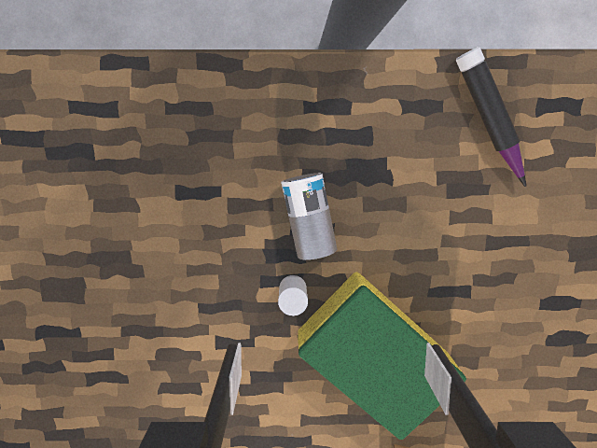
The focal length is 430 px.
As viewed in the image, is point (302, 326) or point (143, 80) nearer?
point (143, 80)

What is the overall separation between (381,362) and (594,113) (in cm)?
20.9

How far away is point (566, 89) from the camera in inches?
10.70

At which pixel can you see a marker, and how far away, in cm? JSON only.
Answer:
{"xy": [492, 109], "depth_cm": 26.0}

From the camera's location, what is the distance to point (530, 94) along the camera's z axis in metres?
0.272

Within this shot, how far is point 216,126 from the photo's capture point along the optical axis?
273mm

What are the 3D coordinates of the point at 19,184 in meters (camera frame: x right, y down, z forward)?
(-0.180, -0.026, 0.278)

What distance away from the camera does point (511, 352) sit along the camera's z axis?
0.307m

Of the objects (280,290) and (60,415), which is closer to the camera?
(280,290)

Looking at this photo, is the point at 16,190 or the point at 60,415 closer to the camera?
the point at 16,190

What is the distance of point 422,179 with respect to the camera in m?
0.281

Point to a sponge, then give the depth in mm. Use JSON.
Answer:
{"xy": [372, 355], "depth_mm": 269}

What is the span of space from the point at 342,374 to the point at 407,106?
0.174 m

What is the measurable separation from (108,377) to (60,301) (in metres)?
0.063

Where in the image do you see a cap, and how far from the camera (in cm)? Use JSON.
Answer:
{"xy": [293, 295], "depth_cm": 26.9}

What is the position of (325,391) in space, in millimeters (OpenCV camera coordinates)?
(19, 121, 310)

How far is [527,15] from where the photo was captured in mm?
1004

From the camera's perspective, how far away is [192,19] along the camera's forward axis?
99.3 cm

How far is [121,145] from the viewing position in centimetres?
27.4

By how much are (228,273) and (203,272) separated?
0.054 feet

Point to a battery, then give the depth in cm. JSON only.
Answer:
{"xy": [309, 216], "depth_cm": 25.8}
